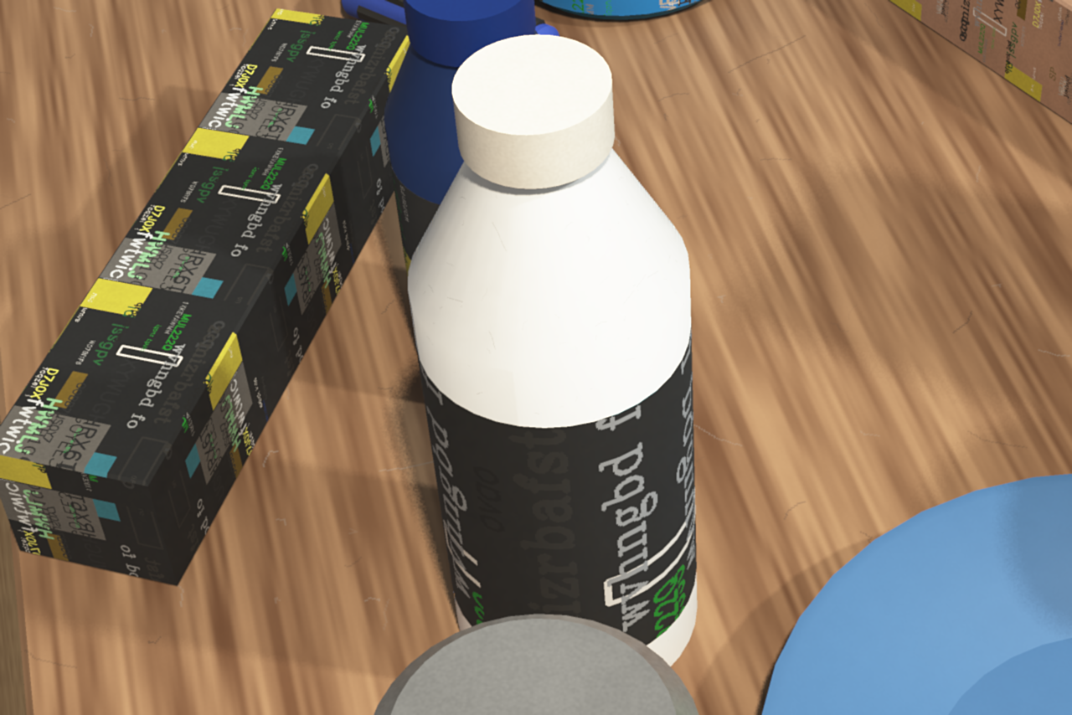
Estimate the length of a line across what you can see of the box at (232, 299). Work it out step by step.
True size ≈ 5.7 cm
Edge pixels: (123, 239), (310, 342)
Size in pixels = √((310 - 123)² + (342 - 239)²) = 213 px
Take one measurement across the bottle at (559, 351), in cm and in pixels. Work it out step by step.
True size ≈ 5.6 cm
Edge pixels: (417, 355), (691, 348)
Size in pixels = √((691 - 417)² + (355 - 348)²) = 274 px
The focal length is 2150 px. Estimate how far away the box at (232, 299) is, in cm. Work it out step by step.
Depth = focal length × true size / size in pixels = 2150 × 5.7 / 213 = 57.5 cm
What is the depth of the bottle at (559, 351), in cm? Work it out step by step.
Depth = focal length × true size / size in pixels = 2150 × 5.6 / 274 = 43.9 cm
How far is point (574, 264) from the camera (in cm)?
41.0
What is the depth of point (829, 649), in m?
0.481
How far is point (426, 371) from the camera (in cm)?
44.0
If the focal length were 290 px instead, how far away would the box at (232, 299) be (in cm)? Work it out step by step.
Depth = focal length × true size / size in pixels = 290 × 5.7 / 213 = 7.8 cm
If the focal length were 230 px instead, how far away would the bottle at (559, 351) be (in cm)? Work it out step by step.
Depth = focal length × true size / size in pixels = 230 × 5.6 / 274 = 4.7 cm
